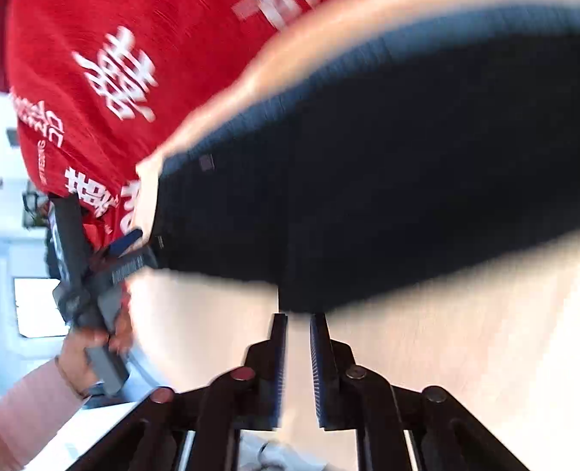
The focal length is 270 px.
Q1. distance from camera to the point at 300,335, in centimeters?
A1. 20.3 centimeters.

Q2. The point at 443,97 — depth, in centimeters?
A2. 13.5 centimeters.

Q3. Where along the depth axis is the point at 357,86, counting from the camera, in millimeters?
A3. 185 millimeters.

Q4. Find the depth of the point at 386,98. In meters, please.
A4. 0.166 meters.

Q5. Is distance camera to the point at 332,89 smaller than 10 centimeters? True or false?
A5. False.

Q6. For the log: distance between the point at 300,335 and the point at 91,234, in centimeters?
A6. 123.5 centimeters.

